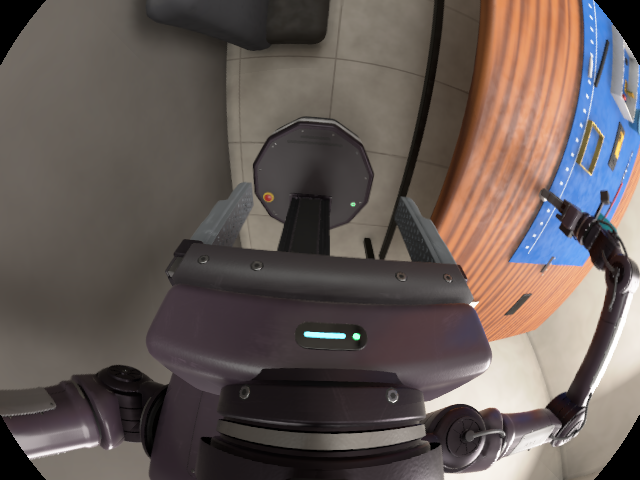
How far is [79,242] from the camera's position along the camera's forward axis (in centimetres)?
26.2

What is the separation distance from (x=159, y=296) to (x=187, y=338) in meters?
0.74

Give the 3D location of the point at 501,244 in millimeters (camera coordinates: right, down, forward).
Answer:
(489, 12, 451)

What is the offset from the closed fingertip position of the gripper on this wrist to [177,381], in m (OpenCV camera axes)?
(-0.176, 0.200, 0.025)

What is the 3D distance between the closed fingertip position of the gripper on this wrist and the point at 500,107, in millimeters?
399

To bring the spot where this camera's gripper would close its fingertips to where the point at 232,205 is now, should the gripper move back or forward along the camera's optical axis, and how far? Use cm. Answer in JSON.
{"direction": "back", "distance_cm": 3.5}

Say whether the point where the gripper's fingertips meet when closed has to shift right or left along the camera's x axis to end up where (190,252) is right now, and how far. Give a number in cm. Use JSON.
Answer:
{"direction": "left", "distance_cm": 5.4}

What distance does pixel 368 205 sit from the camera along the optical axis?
1.24 metres

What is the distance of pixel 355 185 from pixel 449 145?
0.63m

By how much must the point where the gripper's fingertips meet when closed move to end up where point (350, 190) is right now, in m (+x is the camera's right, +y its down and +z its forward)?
(0.124, -0.178, 0.743)

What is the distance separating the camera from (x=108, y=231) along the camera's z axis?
35.4 centimetres

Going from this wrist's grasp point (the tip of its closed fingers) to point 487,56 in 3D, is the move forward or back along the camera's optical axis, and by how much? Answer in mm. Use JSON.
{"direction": "forward", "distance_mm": 40}

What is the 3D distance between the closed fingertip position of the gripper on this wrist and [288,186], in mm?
777

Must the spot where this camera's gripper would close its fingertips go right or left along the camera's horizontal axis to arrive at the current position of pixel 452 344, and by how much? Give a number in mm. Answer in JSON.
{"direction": "right", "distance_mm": 35}

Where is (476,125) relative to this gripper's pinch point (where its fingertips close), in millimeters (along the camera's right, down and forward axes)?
(276, -175, 125)

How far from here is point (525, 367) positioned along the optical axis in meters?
1.41

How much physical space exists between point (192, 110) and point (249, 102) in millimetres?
348

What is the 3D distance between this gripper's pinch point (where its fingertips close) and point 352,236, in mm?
1241

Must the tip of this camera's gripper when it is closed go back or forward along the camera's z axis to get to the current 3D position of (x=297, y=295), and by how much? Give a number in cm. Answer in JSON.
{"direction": "back", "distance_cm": 9.7}

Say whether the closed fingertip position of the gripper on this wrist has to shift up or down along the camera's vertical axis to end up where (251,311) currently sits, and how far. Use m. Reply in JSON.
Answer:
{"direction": "down", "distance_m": 0.050}
